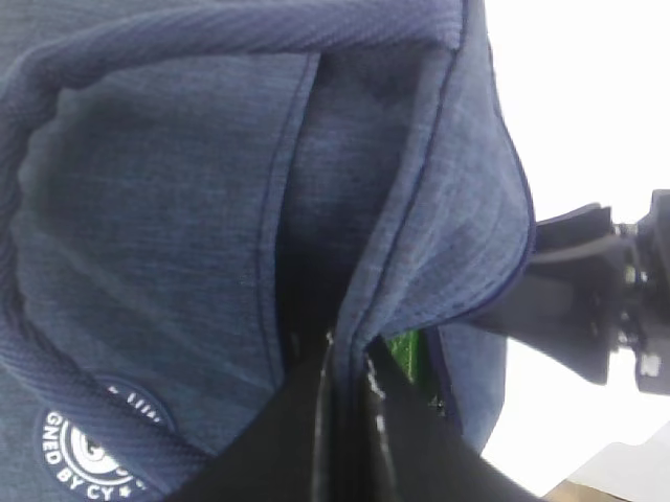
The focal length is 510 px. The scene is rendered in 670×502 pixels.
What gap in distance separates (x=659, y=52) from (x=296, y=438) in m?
0.500

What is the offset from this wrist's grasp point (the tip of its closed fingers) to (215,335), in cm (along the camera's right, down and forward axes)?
(-3.2, -1.0, 0.7)

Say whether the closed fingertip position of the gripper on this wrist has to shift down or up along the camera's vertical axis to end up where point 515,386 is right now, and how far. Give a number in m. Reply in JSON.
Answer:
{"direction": "down", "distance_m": 0.078}

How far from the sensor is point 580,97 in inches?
15.79

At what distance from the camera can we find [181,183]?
0.405 feet

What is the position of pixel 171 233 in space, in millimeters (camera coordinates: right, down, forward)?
(-39, 0, 124)

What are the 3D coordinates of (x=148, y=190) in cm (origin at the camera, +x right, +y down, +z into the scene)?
(-4.5, -1.0, 12.3)

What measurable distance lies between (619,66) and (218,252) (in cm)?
41.6

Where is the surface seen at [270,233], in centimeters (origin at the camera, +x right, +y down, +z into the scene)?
(-1.6, 0.0, 12.3)

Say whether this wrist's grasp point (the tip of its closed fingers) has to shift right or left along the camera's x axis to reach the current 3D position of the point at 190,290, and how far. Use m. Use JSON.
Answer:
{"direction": "left", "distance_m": 0.038}

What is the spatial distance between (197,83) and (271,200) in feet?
0.107

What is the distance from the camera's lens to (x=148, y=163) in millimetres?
123

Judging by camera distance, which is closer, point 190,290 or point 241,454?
point 241,454

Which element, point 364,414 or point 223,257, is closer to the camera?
point 364,414

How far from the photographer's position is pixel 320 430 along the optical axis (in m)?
0.079

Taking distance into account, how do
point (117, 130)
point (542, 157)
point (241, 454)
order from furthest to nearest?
1. point (542, 157)
2. point (117, 130)
3. point (241, 454)

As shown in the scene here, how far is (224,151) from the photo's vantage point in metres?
0.124

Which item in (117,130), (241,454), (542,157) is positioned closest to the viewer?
(241,454)

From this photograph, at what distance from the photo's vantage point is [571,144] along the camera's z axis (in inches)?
15.67

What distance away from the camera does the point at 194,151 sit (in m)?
0.124

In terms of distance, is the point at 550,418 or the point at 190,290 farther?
the point at 550,418

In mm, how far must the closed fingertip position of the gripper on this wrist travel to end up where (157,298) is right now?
50

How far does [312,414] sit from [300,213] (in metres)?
0.053

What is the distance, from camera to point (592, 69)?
0.408 metres

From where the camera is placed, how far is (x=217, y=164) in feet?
0.407

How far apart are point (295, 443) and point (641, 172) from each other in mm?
454

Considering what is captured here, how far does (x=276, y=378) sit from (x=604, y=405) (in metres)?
0.402
